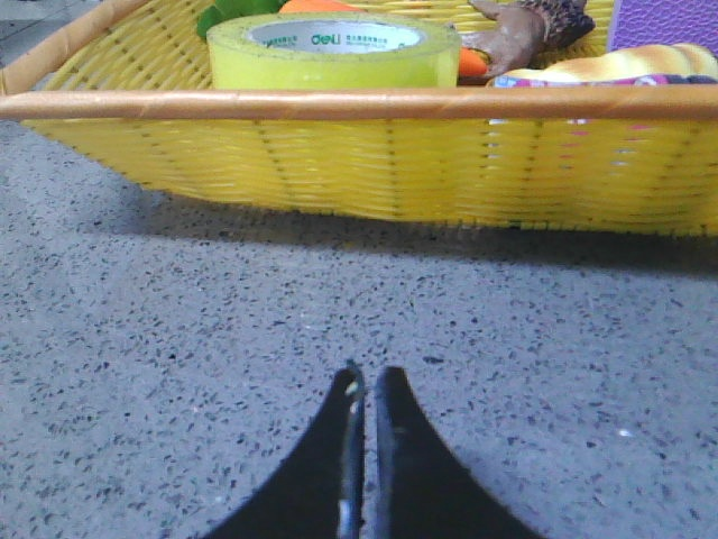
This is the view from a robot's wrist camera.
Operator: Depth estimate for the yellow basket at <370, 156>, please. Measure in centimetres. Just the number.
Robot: 19
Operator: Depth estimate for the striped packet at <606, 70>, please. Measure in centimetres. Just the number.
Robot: 24
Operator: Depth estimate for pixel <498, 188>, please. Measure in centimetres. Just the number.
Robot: 19
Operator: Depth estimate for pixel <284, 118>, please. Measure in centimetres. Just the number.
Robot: 17
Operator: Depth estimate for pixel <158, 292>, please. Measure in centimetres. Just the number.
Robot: 21
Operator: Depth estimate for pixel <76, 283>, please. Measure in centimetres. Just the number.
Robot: 21
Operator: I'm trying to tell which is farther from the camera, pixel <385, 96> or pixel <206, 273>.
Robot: pixel <206, 273>
